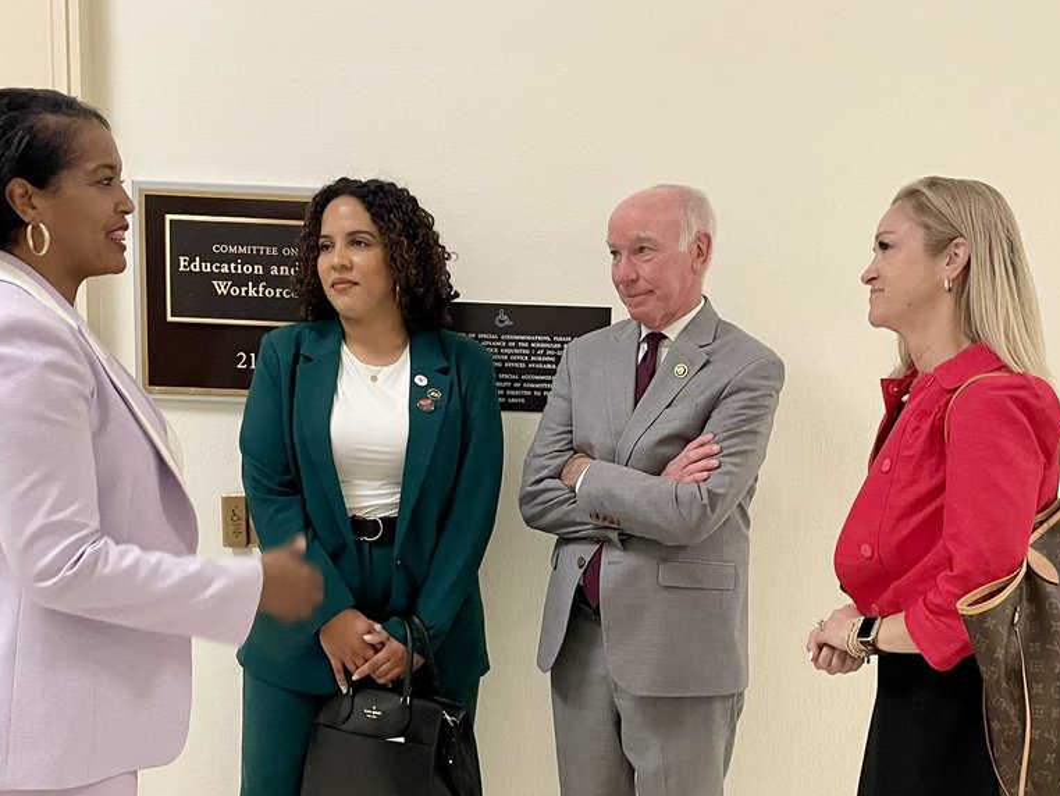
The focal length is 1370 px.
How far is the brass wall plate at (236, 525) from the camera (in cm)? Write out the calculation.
Edges: (237, 494), (239, 550)
True size ≈ 13.2 cm
Size in the image = √((239 - 237)² + (550 - 494)²) = 56 px
Distance = focal length · true size / size in the image = 1370 · 13.2 / 56 = 322.9 cm
